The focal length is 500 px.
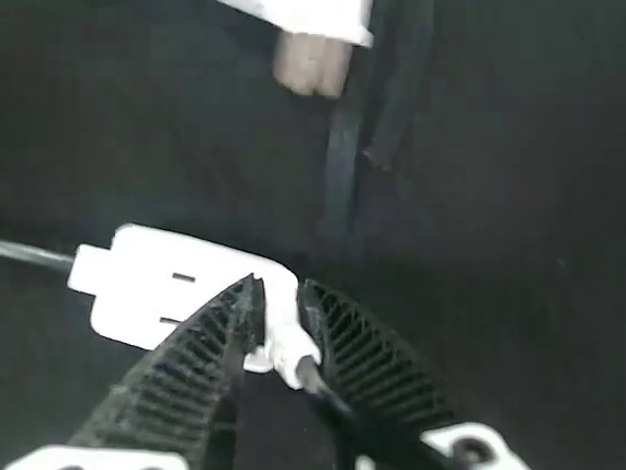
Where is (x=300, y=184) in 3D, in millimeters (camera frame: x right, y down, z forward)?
(-4, -15, 151)

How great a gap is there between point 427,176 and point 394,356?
0.231 ft

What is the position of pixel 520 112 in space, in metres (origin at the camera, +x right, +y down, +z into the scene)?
(0.064, -0.038, 0.153)

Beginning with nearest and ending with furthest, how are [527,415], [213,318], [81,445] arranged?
1. [81,445]
2. [213,318]
3. [527,415]

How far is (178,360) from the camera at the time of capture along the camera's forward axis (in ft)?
0.33

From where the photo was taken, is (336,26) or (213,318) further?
(336,26)

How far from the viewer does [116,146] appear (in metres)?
0.14

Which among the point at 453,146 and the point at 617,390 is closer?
the point at 453,146

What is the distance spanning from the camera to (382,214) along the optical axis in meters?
0.16

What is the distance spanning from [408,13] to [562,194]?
0.07 meters

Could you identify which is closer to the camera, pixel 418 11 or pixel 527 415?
pixel 418 11

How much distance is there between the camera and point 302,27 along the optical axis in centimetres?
13.5

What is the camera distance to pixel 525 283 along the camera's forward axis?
16.6 centimetres

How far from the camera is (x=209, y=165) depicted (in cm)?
14.8

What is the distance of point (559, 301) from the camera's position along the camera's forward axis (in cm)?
16.8

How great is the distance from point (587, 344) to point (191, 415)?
0.473 ft

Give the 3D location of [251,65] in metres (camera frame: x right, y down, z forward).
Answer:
(-0.018, -0.049, 0.143)

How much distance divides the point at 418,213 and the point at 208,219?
0.214 ft

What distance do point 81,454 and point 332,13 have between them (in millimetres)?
118

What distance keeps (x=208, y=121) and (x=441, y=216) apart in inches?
3.04

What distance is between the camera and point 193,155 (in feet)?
0.48

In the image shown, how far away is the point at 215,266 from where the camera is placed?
143 millimetres

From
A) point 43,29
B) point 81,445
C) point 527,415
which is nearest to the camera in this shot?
point 81,445
